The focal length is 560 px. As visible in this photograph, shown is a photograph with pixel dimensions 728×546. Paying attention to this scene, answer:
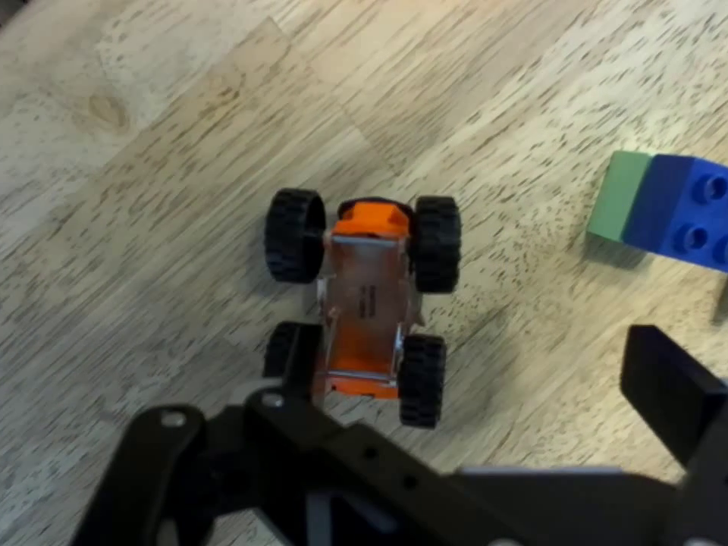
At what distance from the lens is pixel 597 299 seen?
0.222 metres

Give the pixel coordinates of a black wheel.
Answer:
[276, 351]

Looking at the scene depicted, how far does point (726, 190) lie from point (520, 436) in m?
0.123

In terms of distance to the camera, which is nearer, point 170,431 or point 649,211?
point 170,431

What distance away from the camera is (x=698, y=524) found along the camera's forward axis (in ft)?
0.239

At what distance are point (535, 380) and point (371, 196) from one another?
104 millimetres

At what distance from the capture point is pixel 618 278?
0.724ft

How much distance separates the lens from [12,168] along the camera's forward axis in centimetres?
16.4

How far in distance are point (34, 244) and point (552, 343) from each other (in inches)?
7.38

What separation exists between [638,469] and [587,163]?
0.144 m

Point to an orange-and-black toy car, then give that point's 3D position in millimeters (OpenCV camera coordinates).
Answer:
(367, 311), at (1, 11, 164)

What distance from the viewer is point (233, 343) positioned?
0.194m

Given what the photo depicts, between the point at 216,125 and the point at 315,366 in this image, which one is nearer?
the point at 315,366

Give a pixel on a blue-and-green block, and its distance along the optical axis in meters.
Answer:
(685, 205), 0.171 meters

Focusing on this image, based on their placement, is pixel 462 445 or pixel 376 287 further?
pixel 462 445

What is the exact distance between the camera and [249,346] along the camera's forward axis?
0.195 metres

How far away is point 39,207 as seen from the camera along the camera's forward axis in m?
0.168

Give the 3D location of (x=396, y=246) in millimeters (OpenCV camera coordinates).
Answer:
(9, -8, 156)

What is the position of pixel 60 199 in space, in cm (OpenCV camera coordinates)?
(-9.1, -2.2, 16.9)

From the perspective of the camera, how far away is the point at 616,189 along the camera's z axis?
200 mm
